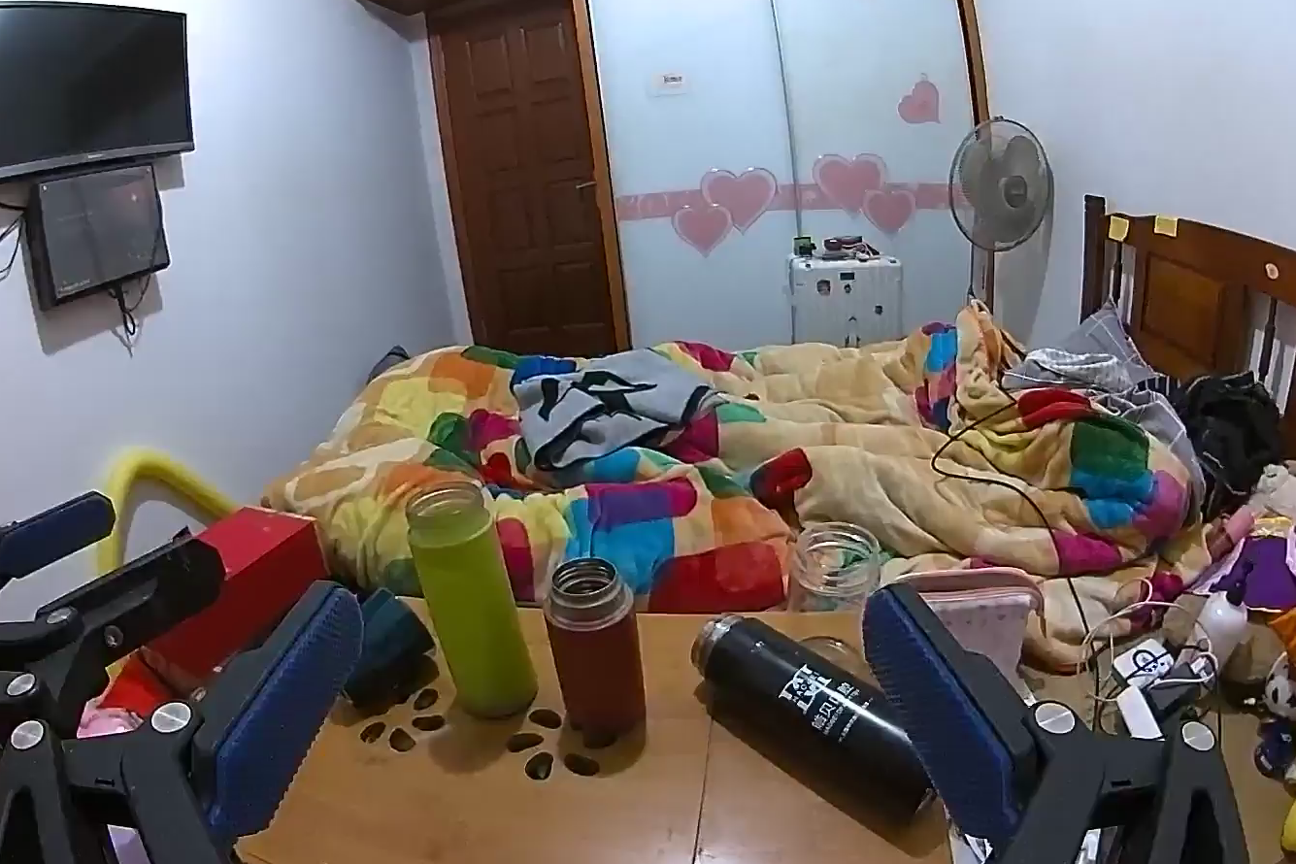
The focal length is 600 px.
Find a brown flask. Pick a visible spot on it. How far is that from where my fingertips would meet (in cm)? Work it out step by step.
Where the fingertips would meet: at (612, 587), depth ≈ 12.9 cm
Brown flask: at (594, 650), depth ≈ 35.8 cm
Forward = object depth - fingertip depth = 35.8 - 12.9 = 22.9 cm
Right of the fingertips ≈ -0.9 cm
Down from the fingertips ≈ 10.7 cm
Distance = √(forward² + right² + down²) = √(22.9² + (-0.9)² + 10.7²) = 25.3 cm
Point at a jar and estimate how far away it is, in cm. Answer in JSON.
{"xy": [833, 565], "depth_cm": 38.1}
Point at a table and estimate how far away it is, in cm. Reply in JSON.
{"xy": [467, 854], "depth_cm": 29.6}
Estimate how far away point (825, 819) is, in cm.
29.4
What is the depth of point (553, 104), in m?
2.583
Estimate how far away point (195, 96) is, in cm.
126.7
